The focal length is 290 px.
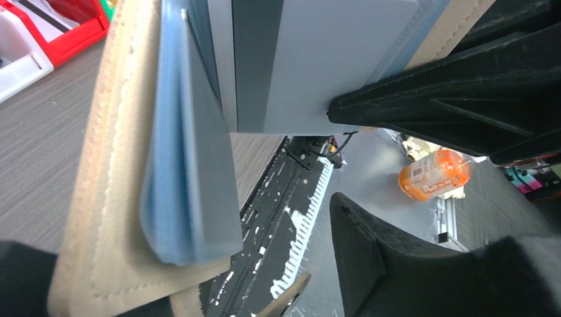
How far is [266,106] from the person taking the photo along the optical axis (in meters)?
0.114

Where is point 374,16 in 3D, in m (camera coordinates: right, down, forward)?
(0.026, -0.040, 0.078)

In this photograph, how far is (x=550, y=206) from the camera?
4521 millimetres

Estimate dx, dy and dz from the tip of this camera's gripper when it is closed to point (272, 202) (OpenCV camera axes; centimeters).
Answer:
(-1.1, 5.8, 36.8)

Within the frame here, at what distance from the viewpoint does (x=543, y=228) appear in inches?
154.50

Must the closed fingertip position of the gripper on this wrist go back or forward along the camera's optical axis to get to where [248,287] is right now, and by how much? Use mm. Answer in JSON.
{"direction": "forward", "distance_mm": 271}

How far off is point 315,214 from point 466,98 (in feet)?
1.539

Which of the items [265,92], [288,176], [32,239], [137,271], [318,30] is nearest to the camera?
[137,271]

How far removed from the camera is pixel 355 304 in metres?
0.096

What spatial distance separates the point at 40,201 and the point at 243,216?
0.873 ft

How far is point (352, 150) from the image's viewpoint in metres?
0.735

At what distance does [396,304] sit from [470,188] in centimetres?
374.8

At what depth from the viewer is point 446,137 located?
5.13 inches

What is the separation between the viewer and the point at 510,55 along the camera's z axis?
88mm

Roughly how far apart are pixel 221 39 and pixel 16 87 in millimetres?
403

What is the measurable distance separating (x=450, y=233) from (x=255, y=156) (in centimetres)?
63.6

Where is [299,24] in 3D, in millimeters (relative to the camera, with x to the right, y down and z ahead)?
(5, -37, 78)

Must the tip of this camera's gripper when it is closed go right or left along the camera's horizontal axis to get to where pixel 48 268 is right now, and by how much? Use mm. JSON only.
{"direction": "left", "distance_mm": 31}

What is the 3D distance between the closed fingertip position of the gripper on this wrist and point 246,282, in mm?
321

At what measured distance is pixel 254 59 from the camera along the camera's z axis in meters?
0.089

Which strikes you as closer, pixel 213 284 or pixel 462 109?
pixel 462 109

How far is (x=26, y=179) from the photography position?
1.088 ft

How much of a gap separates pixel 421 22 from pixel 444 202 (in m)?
0.942

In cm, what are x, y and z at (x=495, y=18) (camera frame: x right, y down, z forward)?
(7.0, -4.6, 9.2)

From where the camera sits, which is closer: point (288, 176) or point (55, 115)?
point (55, 115)

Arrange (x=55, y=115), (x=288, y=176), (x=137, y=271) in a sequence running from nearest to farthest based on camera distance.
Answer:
(x=137, y=271) → (x=55, y=115) → (x=288, y=176)
